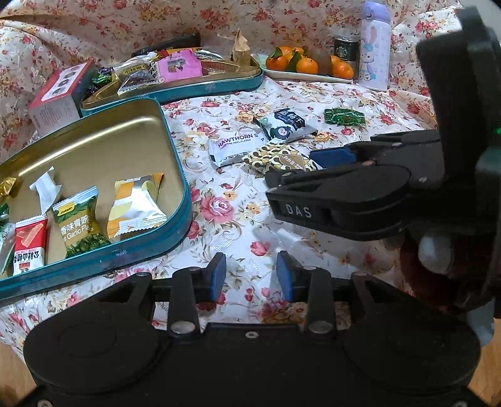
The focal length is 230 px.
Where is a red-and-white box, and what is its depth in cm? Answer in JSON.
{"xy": [70, 82], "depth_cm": 26.3}
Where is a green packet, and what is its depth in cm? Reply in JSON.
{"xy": [334, 116], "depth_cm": 28.8}
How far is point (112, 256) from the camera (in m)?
0.14
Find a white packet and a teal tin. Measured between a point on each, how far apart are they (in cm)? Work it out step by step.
White packet: pixel (227, 150), depth ≈ 22.9 cm
Teal tin: pixel (100, 150), depth ≈ 24.4 cm
Difference across the image ≈ 16.8 cm
Depth difference = 24.4 − 22.9 = 1.5 cm
Total distance = √(difference across the image² + depth difference²) = √(16.8² + 1.5²) = 16.9 cm
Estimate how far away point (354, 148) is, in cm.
17.8
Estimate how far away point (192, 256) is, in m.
0.17
